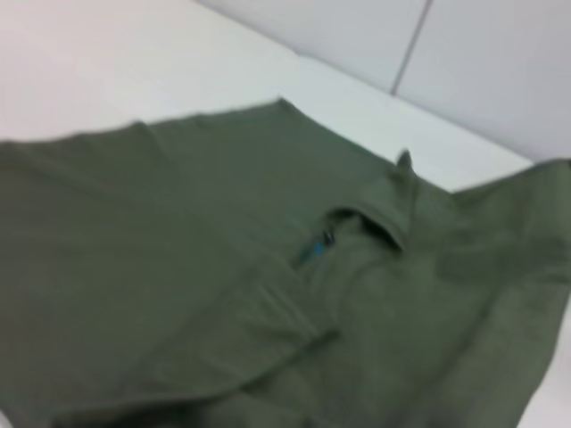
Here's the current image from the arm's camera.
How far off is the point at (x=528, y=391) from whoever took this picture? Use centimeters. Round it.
37 centimeters
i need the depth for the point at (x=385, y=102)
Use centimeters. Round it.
89 centimeters
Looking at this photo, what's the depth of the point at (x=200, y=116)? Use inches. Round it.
24 inches
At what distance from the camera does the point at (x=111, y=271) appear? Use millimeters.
350 millimeters
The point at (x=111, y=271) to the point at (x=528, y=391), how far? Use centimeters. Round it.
29 centimeters
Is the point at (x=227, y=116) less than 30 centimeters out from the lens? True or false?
false
